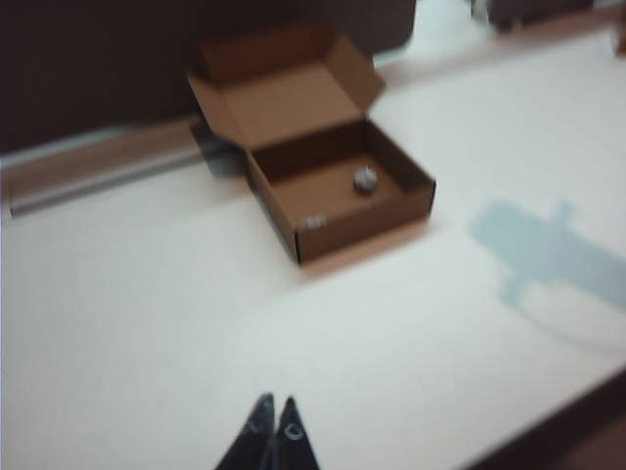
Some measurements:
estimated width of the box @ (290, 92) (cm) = 23.3
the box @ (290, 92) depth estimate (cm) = 73.7
